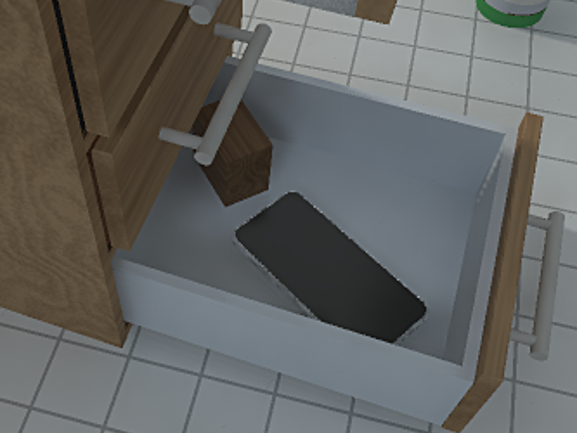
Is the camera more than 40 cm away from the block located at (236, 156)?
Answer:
yes
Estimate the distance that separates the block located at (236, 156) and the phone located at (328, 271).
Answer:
approx. 11 cm
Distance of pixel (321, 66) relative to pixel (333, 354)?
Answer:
approx. 33 cm
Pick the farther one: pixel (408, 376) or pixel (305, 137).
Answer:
pixel (305, 137)
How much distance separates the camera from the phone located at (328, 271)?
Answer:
approx. 56 cm
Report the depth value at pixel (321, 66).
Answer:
approx. 71 cm
